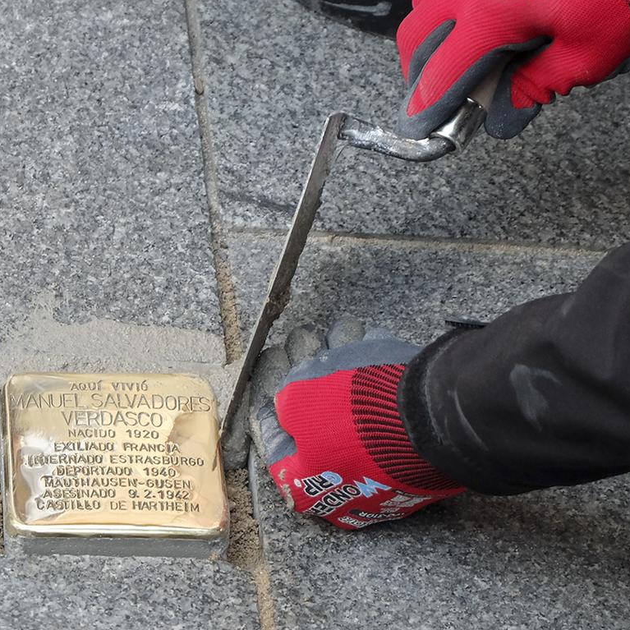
depth of the red work glove @ [342, 428] (centimetres): 77.3
the surface at [275, 66]/the trowel blade closer to camera: trowel blade
closer to viewer the surface at [96, 599] vs the surface at [407, 209]: surface at [96, 599]
measured depth of the metal trowel (centimetres): 79.6
point-to-point distance the trowel blade @ [285, 267]–the metal trowel @ [311, 204] (centimetres): 3.0
direct distance the red work glove @ [342, 428]–the surface at [481, 115] (centimetres): 16.6
range the surface at [96, 599] to the surface at [407, 209] (centimetres): 27.5
